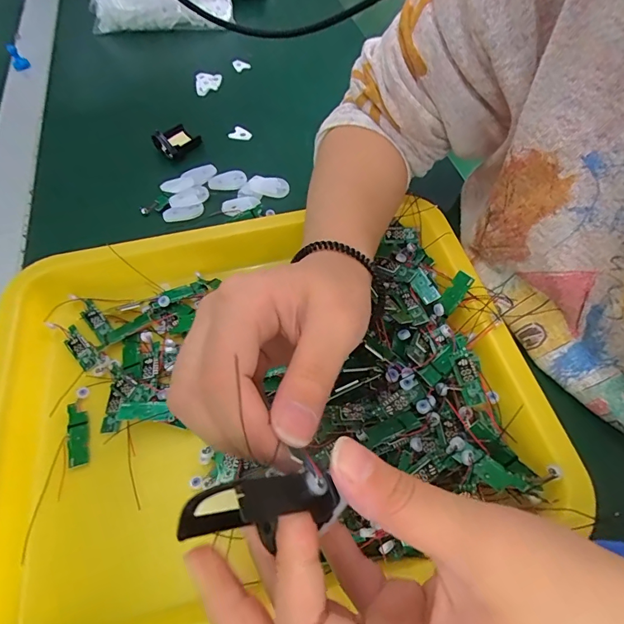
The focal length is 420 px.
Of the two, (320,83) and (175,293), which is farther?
(320,83)

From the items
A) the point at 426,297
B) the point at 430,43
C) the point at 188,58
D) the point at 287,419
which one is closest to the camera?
the point at 287,419

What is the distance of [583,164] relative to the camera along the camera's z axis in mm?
215

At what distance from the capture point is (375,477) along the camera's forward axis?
126mm

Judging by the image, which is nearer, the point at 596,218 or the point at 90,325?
the point at 596,218

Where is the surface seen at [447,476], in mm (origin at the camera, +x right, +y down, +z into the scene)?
(77, 93, 236)

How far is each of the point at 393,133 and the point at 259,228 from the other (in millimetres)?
121

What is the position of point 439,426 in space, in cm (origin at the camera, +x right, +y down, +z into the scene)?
(7.6, 6.9, 25.0)

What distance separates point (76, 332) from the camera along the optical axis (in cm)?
30.8

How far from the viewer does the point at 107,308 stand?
31.7 cm

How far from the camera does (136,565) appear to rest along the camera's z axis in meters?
0.230

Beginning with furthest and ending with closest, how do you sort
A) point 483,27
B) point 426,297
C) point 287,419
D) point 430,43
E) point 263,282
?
1. point 426,297
2. point 430,43
3. point 483,27
4. point 263,282
5. point 287,419

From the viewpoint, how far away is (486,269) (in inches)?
12.35

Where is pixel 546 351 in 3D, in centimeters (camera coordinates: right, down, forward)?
(15.6, 2.6, 27.7)

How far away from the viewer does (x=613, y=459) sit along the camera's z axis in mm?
264

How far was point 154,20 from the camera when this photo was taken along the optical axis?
22.40 inches

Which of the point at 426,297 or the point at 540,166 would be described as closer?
the point at 540,166

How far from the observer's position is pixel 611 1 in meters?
0.175

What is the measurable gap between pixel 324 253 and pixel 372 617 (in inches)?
5.93

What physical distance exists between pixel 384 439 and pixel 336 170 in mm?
171

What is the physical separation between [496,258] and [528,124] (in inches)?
3.73

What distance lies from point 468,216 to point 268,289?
0.245 meters

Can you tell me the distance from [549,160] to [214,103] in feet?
1.289
